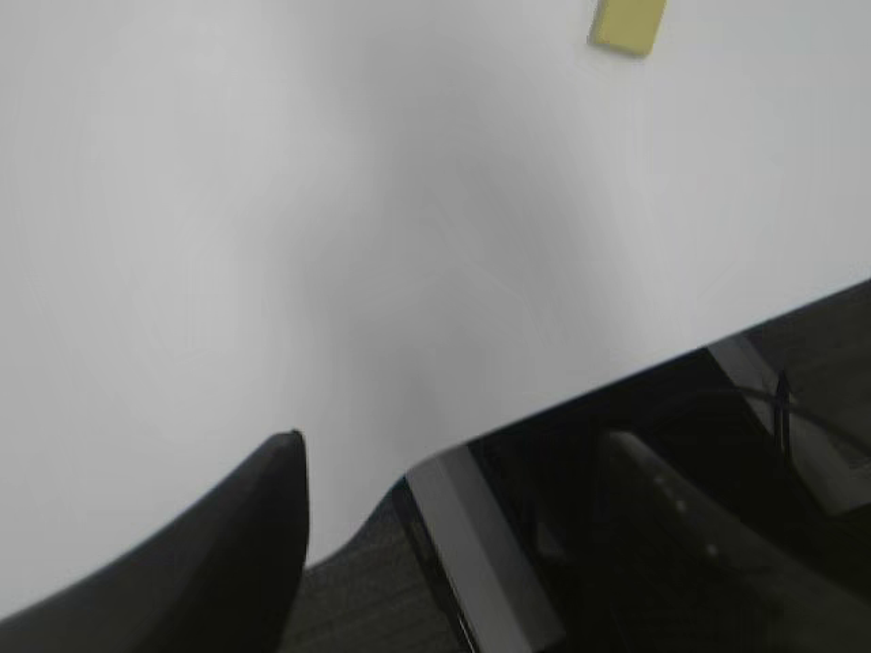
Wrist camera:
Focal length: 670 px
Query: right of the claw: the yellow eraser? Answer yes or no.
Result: Yes.
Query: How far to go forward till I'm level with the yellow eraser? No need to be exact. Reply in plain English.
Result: Around 6in to go.
